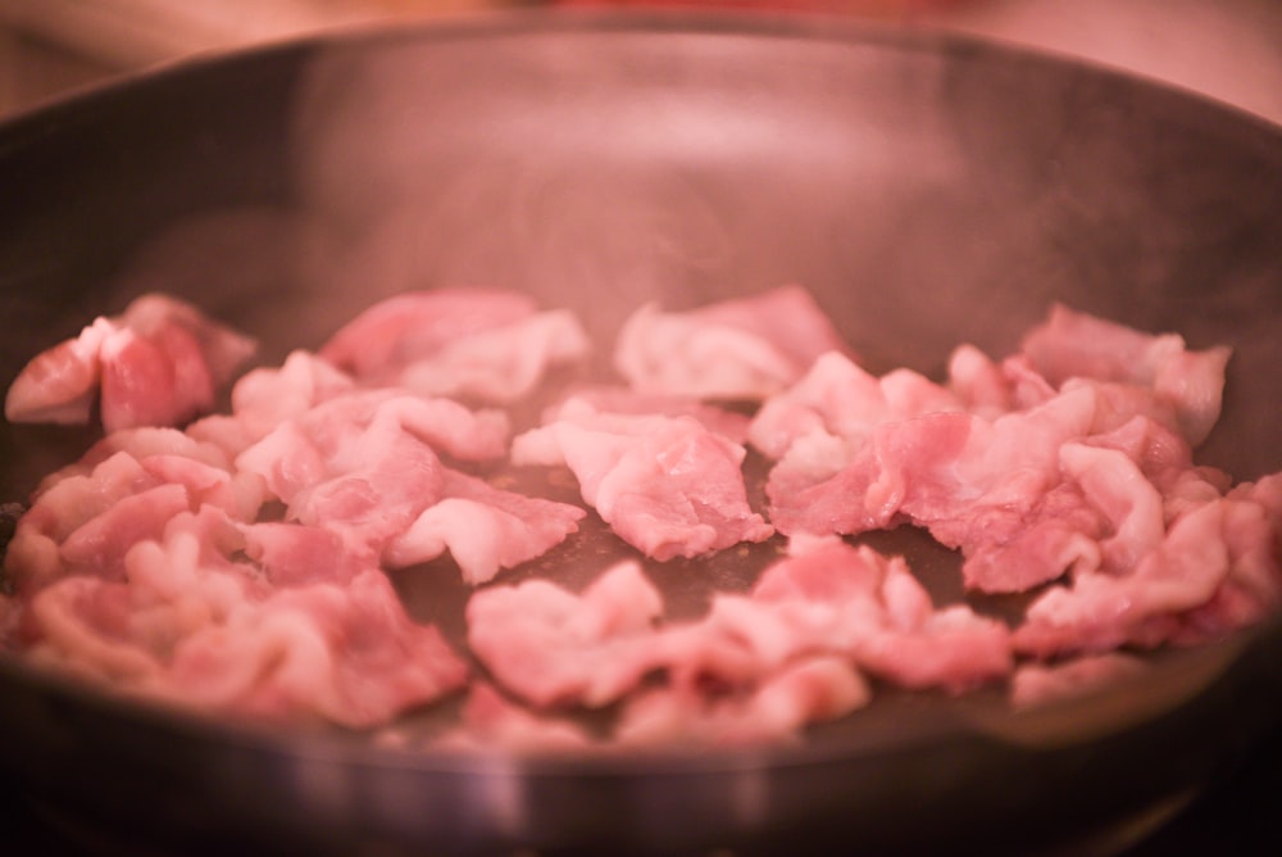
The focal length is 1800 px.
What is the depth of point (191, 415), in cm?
41.0
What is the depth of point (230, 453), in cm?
39.2
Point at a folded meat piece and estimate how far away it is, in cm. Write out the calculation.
Position in the image: (241, 635)
Opposite edges: (33, 601), (464, 670)
Size in pixels = sqrt((464 - 33)**2 + (670 - 601)**2) = 436 px
Physical size ~ 8.0 cm
Distance from the camera = focal length * physical size / size in pixels = 1800 * 8.0 / 436 = 33.0 cm
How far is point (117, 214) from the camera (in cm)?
42.8
